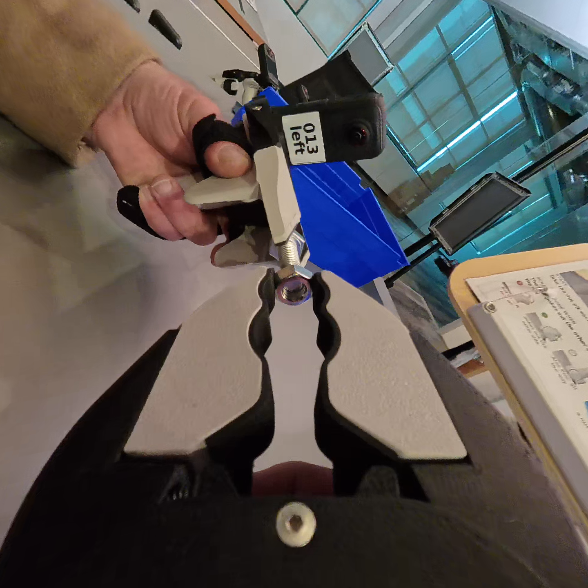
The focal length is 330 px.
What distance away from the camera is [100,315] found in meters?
0.217

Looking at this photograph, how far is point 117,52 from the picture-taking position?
0.211m

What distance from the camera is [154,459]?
0.206 feet

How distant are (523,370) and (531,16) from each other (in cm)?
455.2

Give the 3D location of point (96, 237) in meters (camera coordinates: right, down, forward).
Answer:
(-0.148, -0.043, 0.248)

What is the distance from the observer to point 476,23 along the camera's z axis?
462.2 cm

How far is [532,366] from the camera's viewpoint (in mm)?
278

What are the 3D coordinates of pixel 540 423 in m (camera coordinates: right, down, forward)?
(0.199, 0.104, 0.264)

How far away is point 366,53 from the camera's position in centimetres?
167.2

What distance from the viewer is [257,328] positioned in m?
0.098

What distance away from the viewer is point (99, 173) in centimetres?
28.6

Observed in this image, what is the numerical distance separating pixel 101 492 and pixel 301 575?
1.46 inches

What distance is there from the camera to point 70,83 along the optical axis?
0.211 metres

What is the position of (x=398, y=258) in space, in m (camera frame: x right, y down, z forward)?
(0.166, -0.057, 0.524)

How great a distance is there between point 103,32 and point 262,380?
0.251 m
